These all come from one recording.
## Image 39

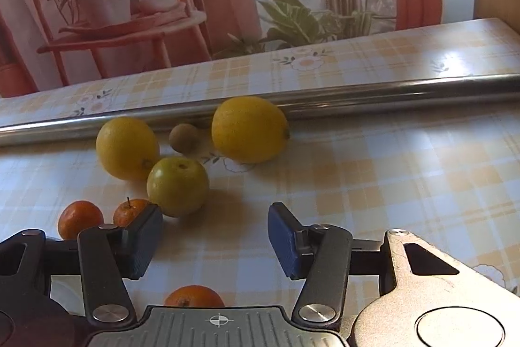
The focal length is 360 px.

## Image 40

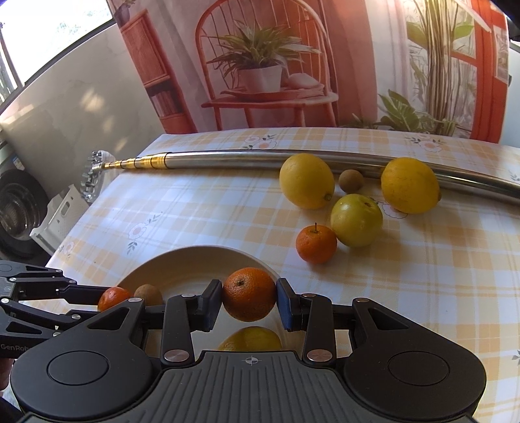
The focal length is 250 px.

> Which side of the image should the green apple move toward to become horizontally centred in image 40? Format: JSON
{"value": "left"}
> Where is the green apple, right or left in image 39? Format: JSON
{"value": "left"}
